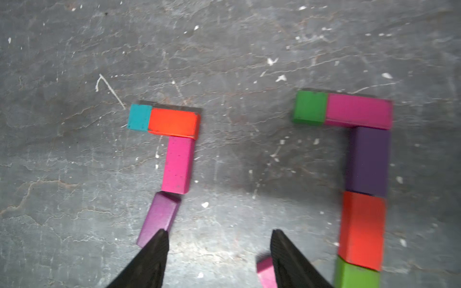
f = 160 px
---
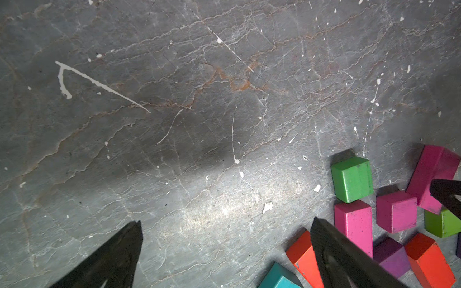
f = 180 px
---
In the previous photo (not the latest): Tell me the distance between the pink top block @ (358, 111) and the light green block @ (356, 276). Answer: 14.6 cm
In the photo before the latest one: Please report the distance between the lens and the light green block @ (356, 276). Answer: 14.9 cm
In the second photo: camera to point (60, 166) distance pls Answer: 13.0 cm
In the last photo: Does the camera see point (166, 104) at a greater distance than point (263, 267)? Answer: no
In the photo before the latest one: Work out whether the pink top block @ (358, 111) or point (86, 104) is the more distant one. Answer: point (86, 104)
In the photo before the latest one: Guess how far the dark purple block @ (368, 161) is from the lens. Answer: 15.7 cm
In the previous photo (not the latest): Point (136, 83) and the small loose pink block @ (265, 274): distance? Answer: 26.5 cm
